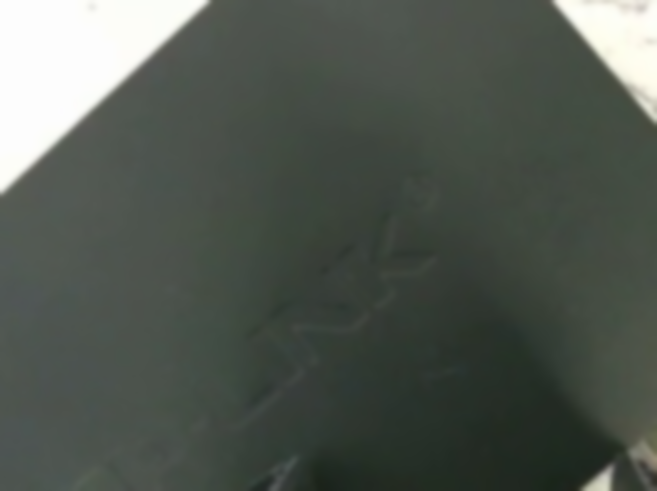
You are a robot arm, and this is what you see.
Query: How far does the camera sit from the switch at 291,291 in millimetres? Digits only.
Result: 153
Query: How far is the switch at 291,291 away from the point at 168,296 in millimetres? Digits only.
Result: 20
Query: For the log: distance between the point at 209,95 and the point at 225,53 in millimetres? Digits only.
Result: 7
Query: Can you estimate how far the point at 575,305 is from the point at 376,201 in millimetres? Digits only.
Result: 36
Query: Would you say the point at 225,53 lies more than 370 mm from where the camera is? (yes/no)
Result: No
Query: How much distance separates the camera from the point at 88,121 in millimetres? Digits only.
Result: 164
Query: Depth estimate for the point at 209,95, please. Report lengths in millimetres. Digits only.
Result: 158
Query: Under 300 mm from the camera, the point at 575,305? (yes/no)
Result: Yes
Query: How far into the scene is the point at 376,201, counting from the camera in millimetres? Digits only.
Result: 151
